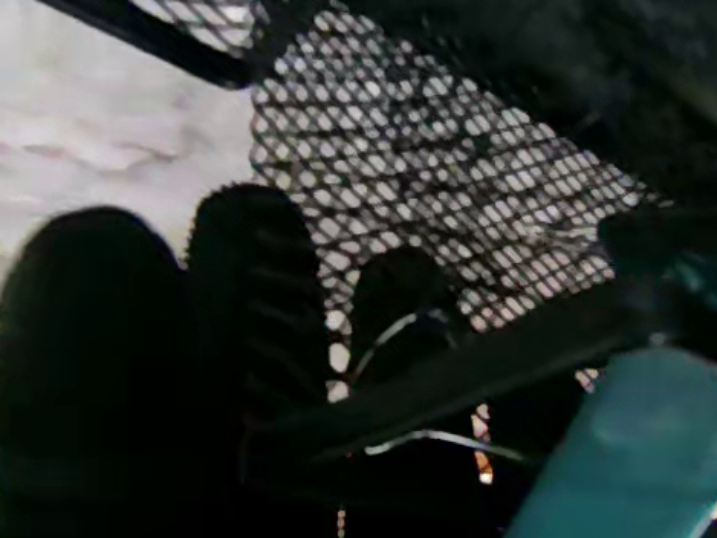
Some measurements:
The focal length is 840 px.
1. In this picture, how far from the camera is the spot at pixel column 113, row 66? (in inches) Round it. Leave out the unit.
7
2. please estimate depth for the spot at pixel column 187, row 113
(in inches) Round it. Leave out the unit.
7
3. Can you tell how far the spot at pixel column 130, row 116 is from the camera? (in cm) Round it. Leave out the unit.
18
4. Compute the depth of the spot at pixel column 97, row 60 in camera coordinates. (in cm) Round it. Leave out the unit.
17
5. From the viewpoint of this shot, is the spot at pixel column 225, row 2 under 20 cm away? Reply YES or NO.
YES.
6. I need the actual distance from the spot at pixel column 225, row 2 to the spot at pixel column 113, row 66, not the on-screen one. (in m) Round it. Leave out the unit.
0.03
